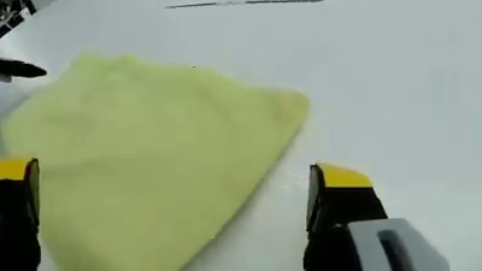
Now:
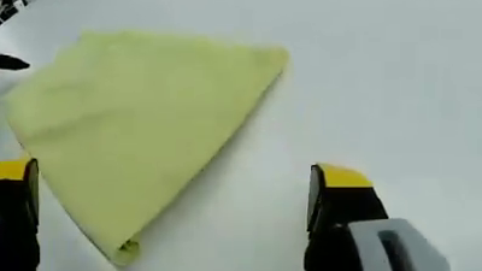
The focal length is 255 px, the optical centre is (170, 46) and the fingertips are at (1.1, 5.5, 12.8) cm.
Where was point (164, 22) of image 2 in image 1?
[169, 49]
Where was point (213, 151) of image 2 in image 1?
[224, 221]
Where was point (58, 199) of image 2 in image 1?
[52, 256]
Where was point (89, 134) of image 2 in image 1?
[87, 180]
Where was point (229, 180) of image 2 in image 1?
[241, 241]
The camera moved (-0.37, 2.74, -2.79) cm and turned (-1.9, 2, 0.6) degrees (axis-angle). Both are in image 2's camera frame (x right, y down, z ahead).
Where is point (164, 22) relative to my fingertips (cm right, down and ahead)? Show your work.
In image 1: (169, 49)
Lens distortion: small
With the camera's turn undone = (169, 49) rotated by (1.9, -2, -0.6) degrees = (160, 41)
Parallax in y = 41 - 22 = 19 px
Pixels from centre = 41 - 46 = -5 px
Depth = (focal length * move down - pixels from centre * move ahead) / parallax = (255 * 2.74 - (-5) * (-2.79)) / 19 = (698.7 - 13.95) / 19 = 684.75 / 19 = 36.0 cm
Right of the camera = (x - centre x) * depth / focal length = (164 - 170) * 36.0 / 255 = -0.8 cm
Down from the camera = (y - centre y) * depth / focal length = (22 - 46) * 36.0 / 255 = -3.4 cm
From the fingertips = (right, down, depth) - fingertips = (-0.8, -3.4, 36.0) - (1.1, 5.5, 12.8) = (-1.9, -8.9, 23.2) cm
Between the fingers? no
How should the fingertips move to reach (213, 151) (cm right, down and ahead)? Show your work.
In image 1: (224, 221)
Lens distortion: too large to triangulate
Depth: about 15.5 cm
Right of the camera: about 2.8 cm
Down from the camera: about 6.9 cm
From the fingertips = (right, down, depth) - fingertips = (2.8, 6.9, 15.5) - (1.1, 5.5, 12.8) = (1.7, 1.4, 2.7) cm
Between the fingers? no
